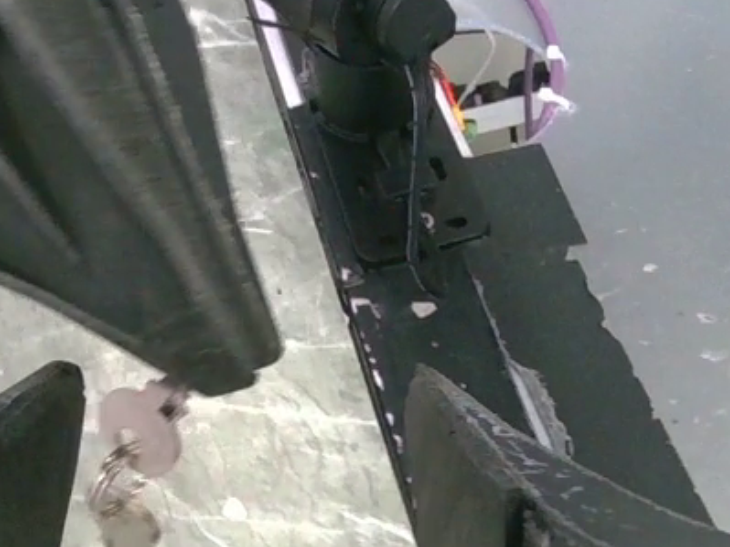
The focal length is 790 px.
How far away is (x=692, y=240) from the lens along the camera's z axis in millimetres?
409

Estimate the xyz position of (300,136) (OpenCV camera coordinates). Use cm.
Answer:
(-3.7, -7.8, 44.9)

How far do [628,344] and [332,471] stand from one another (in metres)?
0.149

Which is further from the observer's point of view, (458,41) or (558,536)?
(458,41)

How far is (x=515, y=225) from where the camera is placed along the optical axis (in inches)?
16.27

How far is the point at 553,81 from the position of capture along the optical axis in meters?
0.457

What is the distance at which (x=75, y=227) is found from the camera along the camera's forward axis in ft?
0.450

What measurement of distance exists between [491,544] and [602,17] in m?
0.451

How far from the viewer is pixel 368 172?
1.385 ft

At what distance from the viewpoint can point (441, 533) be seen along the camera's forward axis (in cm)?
11.8

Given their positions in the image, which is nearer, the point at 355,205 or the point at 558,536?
the point at 558,536

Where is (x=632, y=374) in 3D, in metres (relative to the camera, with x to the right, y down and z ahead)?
(0.120, 0.046, 0.373)

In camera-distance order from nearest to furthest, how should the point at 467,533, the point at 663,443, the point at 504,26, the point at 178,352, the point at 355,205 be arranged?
the point at 467,533, the point at 178,352, the point at 663,443, the point at 355,205, the point at 504,26

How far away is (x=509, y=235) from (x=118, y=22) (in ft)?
0.988

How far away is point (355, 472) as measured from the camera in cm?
35.4

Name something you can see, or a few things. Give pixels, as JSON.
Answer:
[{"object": "keys", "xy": [128, 438]}]

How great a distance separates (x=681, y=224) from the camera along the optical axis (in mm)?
414

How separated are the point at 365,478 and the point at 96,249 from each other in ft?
0.788
